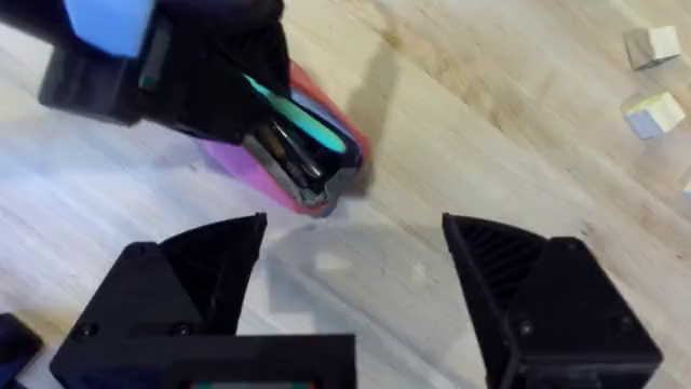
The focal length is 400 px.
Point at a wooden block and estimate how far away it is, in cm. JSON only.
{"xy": [653, 47], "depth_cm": 38.2}
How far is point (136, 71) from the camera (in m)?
0.156
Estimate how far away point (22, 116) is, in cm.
36.1
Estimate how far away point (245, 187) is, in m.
0.373
